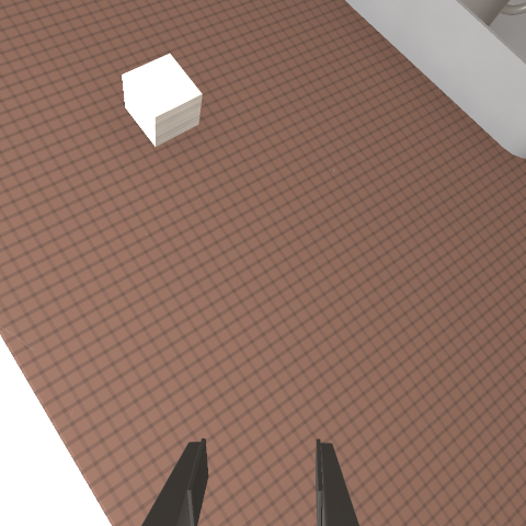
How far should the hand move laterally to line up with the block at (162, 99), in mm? 97 mm left.
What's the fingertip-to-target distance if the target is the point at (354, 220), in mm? 337 mm.
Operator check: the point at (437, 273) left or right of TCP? Right.
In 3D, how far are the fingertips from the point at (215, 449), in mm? 250 mm.
